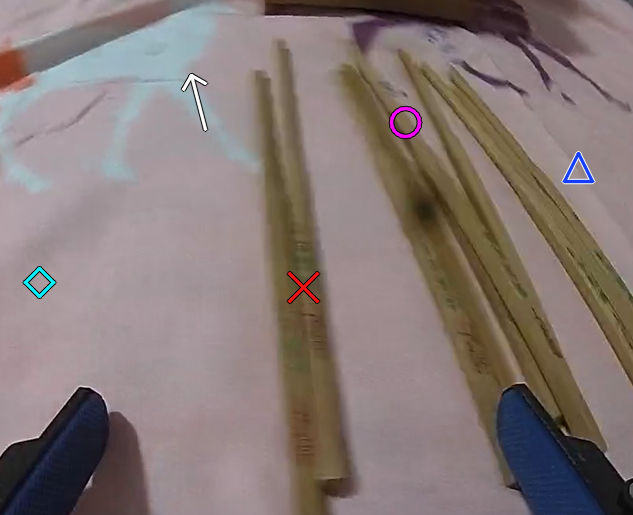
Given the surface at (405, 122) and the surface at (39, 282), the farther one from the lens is the surface at (405, 122).
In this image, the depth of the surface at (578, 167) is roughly twenty centimetres.
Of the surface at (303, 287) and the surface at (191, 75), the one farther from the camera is the surface at (191, 75).
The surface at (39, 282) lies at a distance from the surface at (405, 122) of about sixteen centimetres.
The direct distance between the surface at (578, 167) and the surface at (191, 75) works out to nineteen centimetres.
